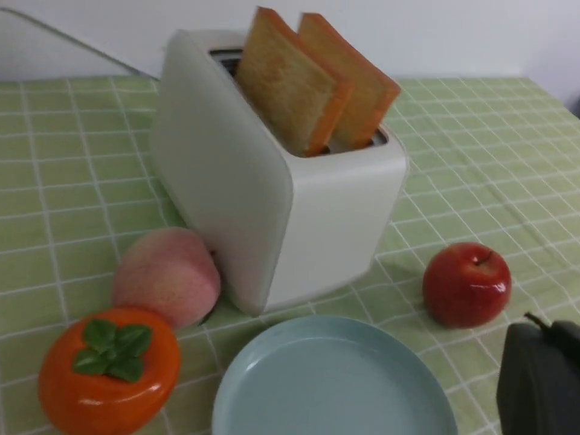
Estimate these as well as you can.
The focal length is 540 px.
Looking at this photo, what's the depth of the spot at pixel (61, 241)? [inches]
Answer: 18.9 inches.
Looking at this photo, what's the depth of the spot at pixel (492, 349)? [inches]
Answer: 20.2 inches.
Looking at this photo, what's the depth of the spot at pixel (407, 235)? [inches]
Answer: 24.3 inches.
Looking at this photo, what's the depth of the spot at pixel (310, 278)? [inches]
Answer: 17.0 inches.
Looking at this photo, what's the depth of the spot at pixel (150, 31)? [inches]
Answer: 25.8 inches.
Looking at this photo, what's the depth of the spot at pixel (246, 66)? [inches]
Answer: 17.2 inches.
